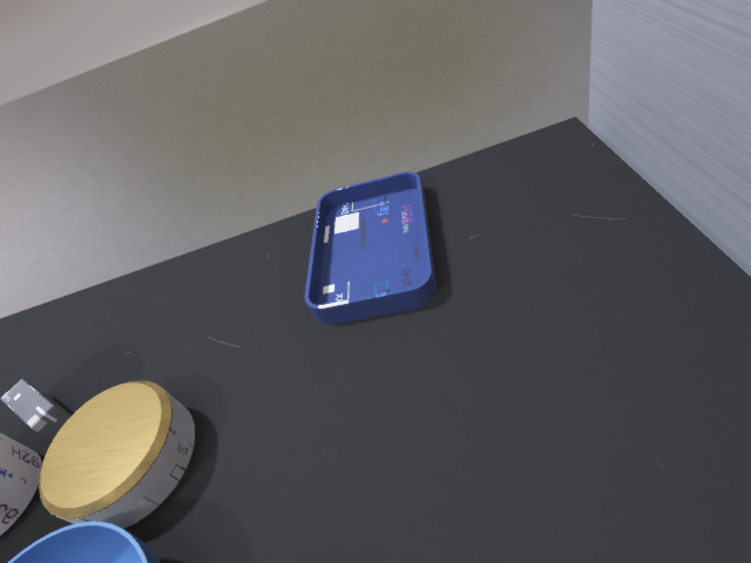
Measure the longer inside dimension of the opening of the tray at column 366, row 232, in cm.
13.4
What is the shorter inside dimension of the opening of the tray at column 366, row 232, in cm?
8.6
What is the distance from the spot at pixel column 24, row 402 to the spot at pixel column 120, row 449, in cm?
12.2
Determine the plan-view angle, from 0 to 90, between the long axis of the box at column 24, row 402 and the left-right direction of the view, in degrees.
33
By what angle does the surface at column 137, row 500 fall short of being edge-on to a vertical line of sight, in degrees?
0
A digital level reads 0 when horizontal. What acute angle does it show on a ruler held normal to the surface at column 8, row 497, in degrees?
0
